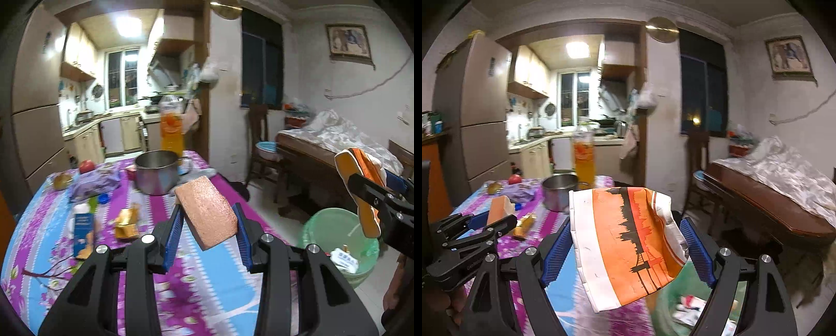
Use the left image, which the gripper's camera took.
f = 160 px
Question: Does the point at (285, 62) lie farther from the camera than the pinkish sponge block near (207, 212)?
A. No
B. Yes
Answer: B

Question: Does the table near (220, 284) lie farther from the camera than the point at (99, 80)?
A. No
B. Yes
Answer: A

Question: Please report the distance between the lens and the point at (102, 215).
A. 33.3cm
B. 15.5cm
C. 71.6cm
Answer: A

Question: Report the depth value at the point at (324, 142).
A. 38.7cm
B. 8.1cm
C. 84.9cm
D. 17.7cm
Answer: C

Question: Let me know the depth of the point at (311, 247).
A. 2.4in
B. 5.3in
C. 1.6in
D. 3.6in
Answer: A

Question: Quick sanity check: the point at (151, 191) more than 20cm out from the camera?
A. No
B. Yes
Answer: B

